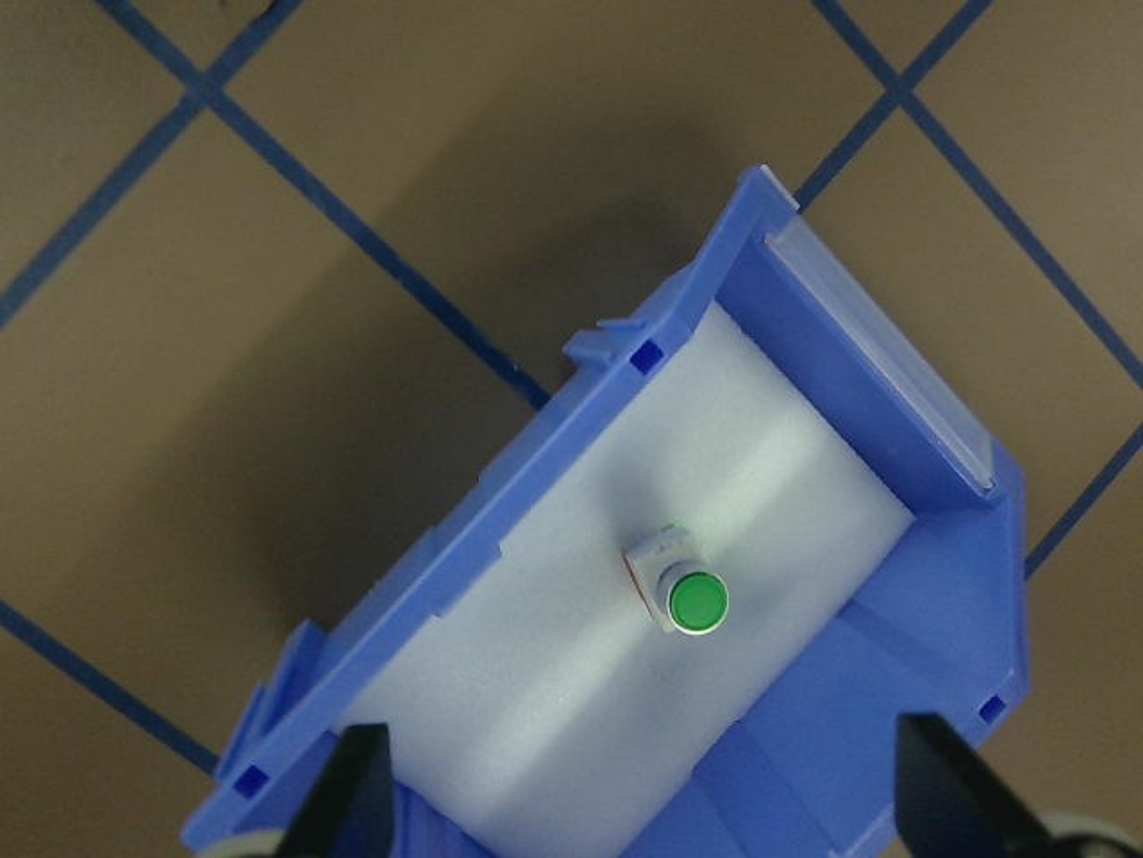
* **the button physical width (cm):** 2.8
* **the button depth (cm):** 38.1
* **the blue bin distance from lens (cm):** 38.5
